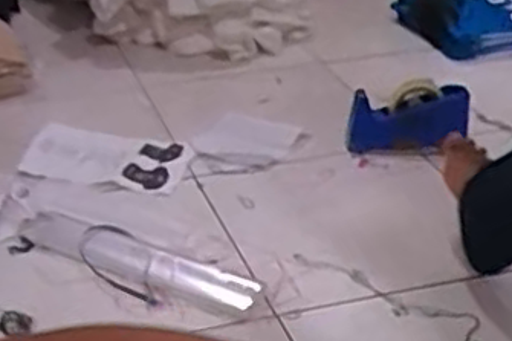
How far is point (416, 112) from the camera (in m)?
1.56
